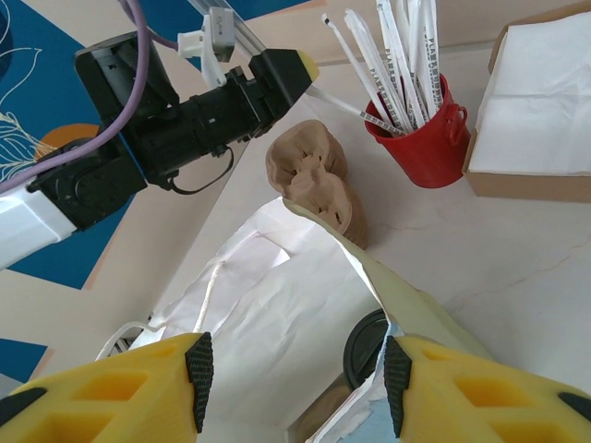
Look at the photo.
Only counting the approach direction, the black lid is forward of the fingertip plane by 157 mm.
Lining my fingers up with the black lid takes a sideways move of 57 mm right.
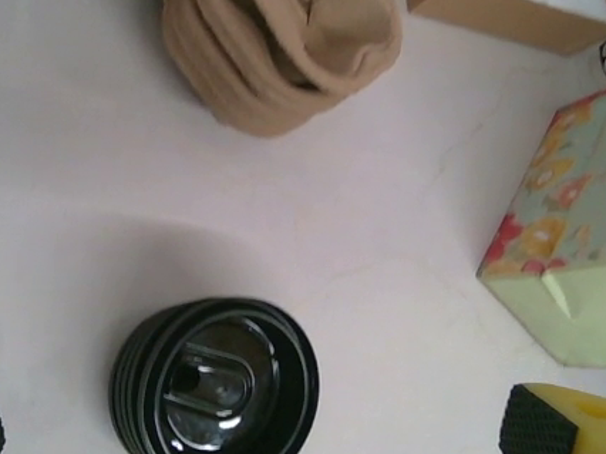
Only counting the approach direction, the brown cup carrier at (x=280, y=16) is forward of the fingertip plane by 201 mm.
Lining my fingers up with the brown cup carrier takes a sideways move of 17 mm right.
